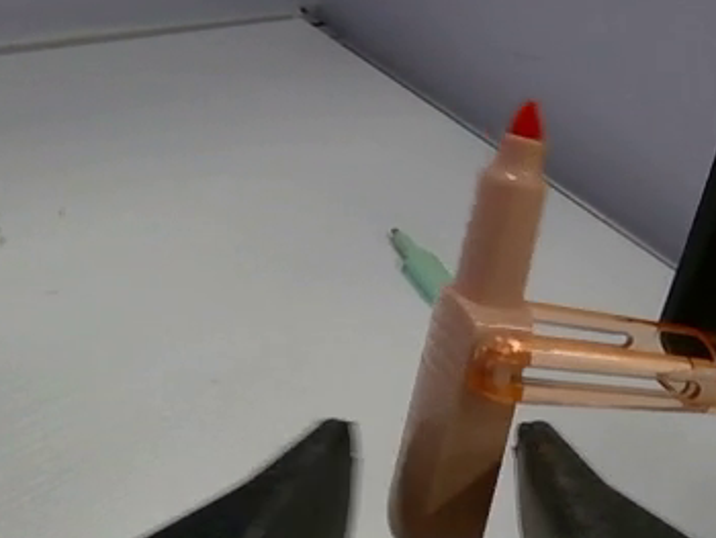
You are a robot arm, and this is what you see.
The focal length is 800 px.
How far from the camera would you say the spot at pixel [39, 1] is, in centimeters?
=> 70.7 centimeters.
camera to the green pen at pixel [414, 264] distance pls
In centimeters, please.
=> 58.0 centimeters.
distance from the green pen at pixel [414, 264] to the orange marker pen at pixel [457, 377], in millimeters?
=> 459 millimeters.
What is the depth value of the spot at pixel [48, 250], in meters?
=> 0.500 meters.
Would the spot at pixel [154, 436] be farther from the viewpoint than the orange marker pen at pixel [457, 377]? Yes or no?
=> Yes.
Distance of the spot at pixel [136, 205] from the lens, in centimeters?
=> 55.8 centimeters.
